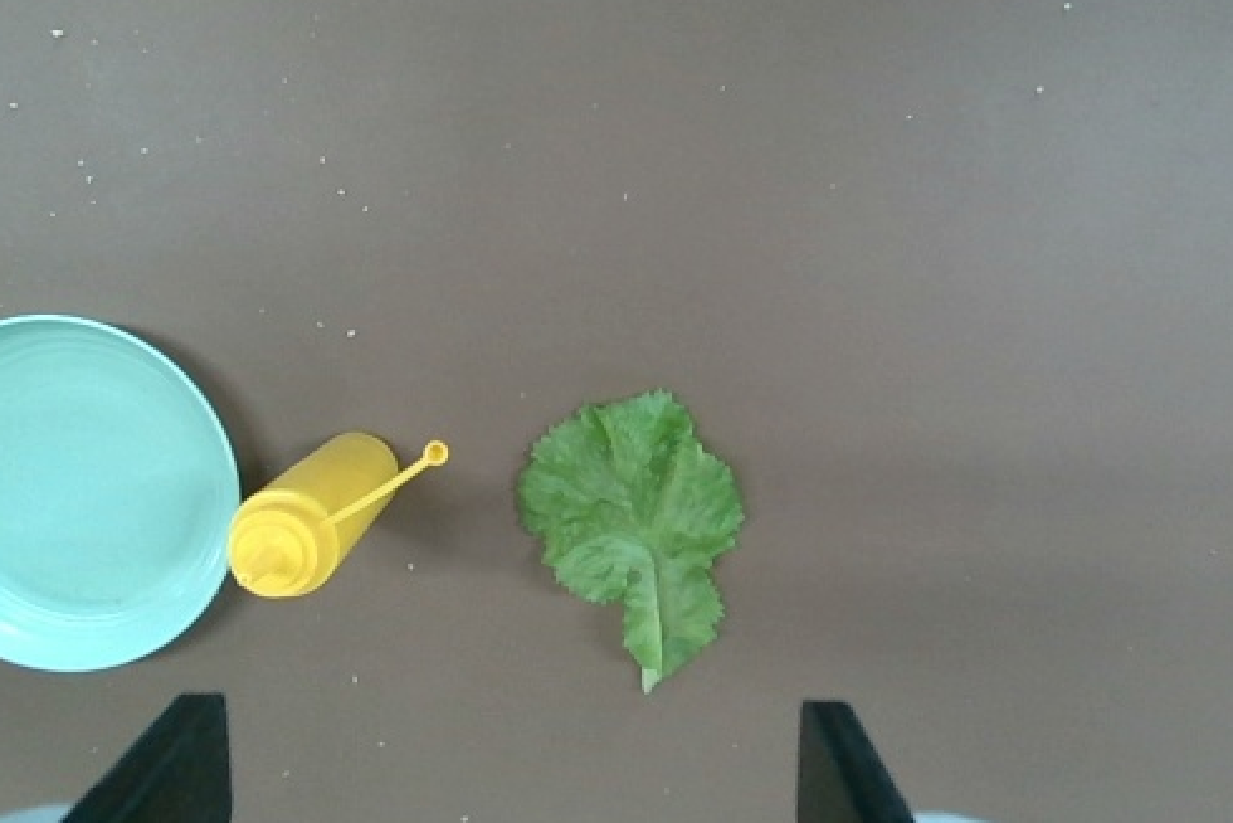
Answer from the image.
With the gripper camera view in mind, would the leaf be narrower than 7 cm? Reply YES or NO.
NO.
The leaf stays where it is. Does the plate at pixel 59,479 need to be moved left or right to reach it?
right
